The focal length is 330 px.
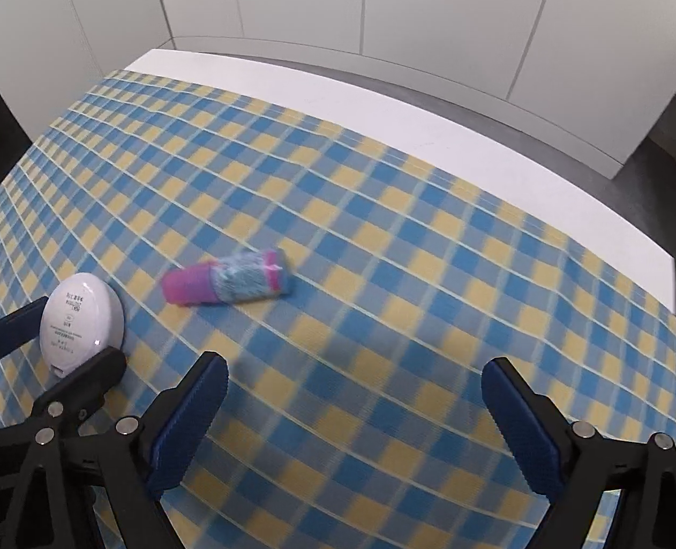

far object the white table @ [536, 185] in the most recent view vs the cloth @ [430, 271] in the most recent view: the white table
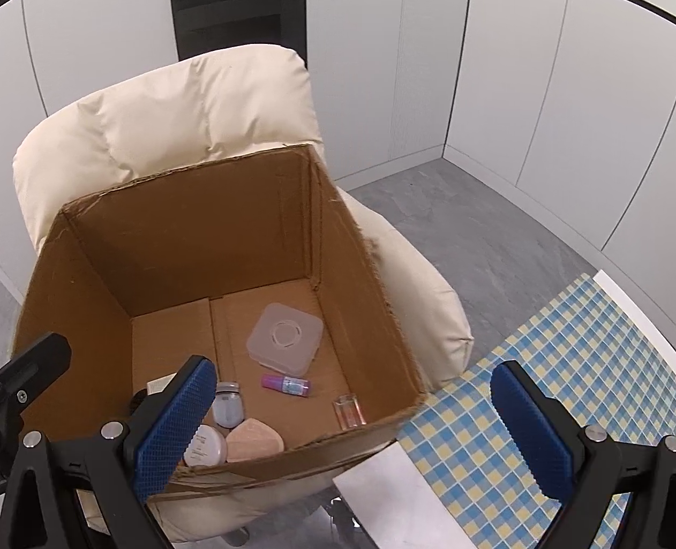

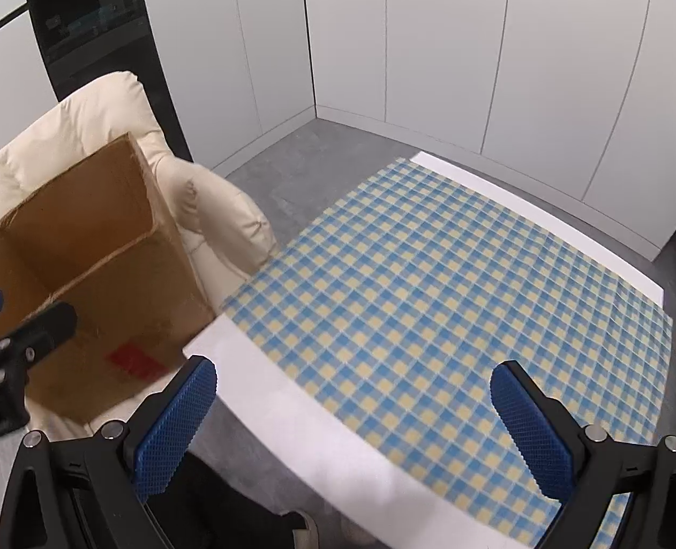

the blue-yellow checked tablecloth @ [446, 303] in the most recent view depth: 40.1 cm
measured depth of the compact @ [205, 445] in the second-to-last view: 30.2 cm
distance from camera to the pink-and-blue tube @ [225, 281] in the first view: 13.1 cm
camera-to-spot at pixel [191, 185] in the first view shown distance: 17.3 cm
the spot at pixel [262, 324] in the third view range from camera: 40.2 cm
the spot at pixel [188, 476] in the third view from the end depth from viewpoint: 11.1 cm
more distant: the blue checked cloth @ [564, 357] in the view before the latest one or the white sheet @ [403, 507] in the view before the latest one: the blue checked cloth
